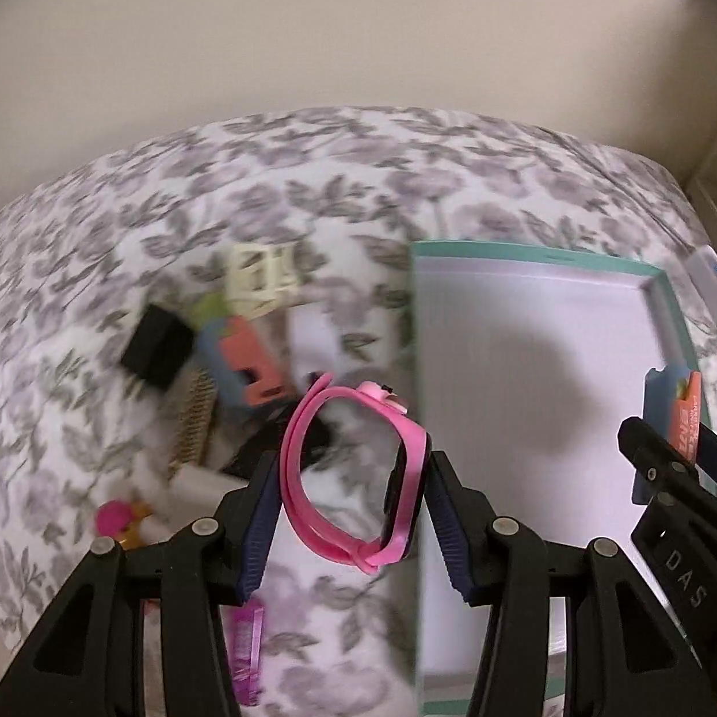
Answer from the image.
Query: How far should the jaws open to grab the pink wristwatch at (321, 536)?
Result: I'd put it at 4.9 centimeters.
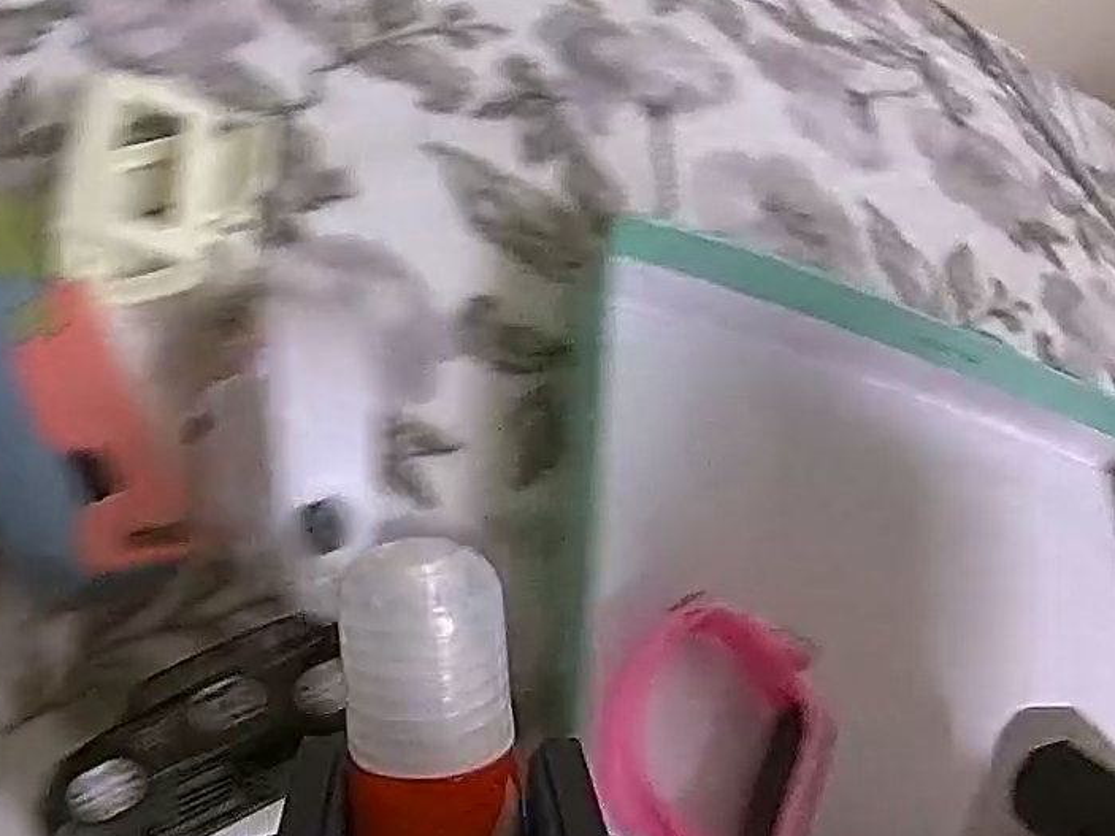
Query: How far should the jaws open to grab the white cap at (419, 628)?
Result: I'd put it at 1.9 centimeters.
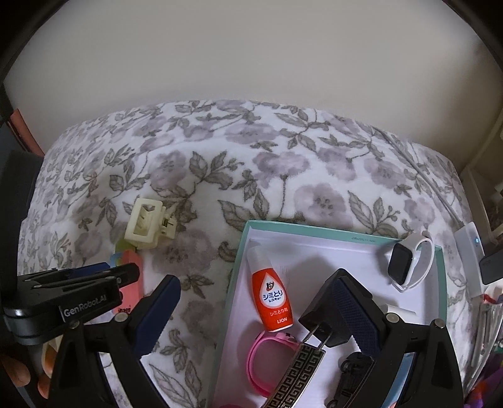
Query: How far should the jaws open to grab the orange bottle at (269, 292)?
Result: I'd put it at 2.6 centimeters.
